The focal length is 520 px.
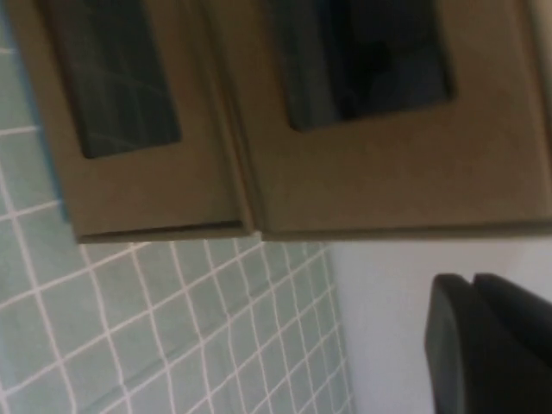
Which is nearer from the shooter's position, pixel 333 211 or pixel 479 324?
pixel 479 324

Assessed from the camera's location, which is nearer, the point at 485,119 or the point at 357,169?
the point at 485,119

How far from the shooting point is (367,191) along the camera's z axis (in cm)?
22.6

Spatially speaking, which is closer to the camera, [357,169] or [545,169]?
[545,169]

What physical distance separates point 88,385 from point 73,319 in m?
0.04

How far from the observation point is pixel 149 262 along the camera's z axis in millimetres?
396

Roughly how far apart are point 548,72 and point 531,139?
2.3cm

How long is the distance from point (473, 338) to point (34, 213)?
0.30m

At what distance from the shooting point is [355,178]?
22.7 centimetres

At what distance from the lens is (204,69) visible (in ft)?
0.82

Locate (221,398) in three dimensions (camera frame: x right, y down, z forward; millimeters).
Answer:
(-41, 159, 450)

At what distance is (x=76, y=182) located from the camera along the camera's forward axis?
31.8 cm

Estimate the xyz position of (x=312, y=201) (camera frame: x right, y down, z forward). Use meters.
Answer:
(0.020, -0.005, 0.241)

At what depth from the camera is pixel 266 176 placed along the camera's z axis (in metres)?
0.25

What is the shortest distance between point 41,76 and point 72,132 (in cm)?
4.0

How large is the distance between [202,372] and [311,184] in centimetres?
25.3

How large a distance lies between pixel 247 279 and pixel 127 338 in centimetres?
14.9

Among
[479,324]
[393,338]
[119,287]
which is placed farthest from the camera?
[393,338]

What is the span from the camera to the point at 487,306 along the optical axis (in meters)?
0.10

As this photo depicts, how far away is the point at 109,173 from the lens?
0.30 m

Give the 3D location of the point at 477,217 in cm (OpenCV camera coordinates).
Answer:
(8.1, 0.2, 20.4)

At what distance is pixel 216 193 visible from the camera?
0.27 metres

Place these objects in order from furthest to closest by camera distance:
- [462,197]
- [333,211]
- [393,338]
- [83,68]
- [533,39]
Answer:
[393,338]
[83,68]
[333,211]
[462,197]
[533,39]
